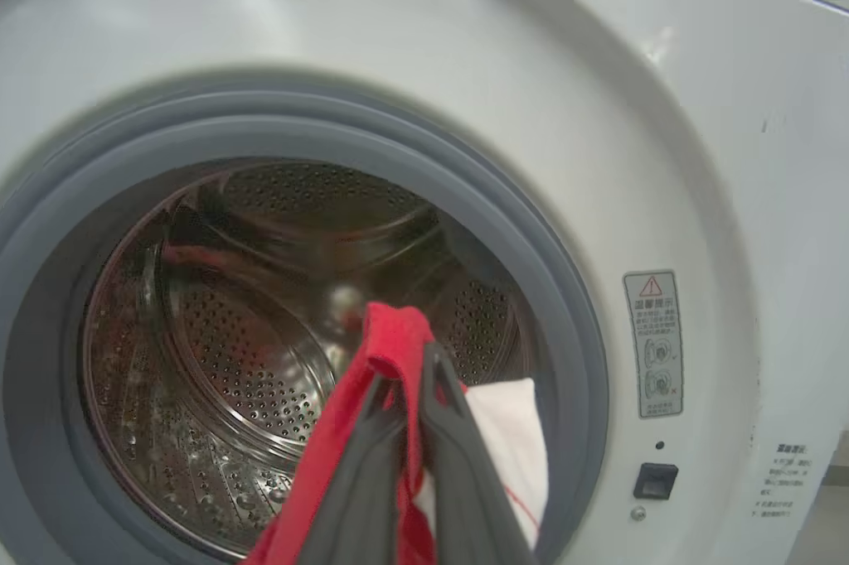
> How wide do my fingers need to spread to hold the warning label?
Close to 2.6 cm.
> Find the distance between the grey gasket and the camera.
Roughly 20.4 cm from the viewpoint.
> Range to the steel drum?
About 56.1 cm.
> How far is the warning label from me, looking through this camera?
The depth is 21.6 cm.
